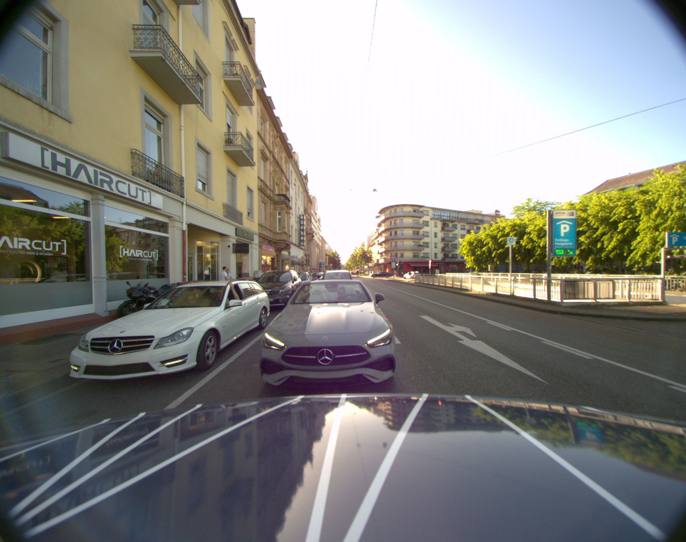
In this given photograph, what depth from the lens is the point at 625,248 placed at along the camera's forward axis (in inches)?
657

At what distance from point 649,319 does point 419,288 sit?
48.4 feet

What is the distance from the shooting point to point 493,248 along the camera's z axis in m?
29.2

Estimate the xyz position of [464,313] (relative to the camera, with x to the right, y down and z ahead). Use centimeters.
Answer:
(460, 152, 925)

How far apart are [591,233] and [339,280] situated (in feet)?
70.4

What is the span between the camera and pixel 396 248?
6038 centimetres

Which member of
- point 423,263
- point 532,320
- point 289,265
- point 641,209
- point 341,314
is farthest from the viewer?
point 423,263

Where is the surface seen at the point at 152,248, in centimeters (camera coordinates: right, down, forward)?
(-730, -95, 916)

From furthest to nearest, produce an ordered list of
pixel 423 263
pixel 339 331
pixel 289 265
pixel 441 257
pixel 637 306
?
pixel 441 257 > pixel 423 263 > pixel 289 265 > pixel 637 306 > pixel 339 331

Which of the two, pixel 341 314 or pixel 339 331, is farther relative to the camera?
pixel 341 314

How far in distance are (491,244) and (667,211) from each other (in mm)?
15520

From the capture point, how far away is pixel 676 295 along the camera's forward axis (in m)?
13.3

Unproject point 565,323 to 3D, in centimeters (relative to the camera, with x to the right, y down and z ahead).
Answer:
(712, 159, 775)

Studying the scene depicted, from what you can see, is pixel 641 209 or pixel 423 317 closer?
pixel 423 317

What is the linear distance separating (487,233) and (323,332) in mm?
33064

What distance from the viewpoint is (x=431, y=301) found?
12.7 metres

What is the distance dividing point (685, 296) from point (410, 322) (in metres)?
16.6

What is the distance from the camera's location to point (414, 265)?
58875 mm

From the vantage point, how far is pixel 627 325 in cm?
715

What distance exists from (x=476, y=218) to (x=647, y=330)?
7368 cm

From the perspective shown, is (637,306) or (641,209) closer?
(637,306)

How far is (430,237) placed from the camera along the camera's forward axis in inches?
2513

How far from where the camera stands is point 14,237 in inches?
345
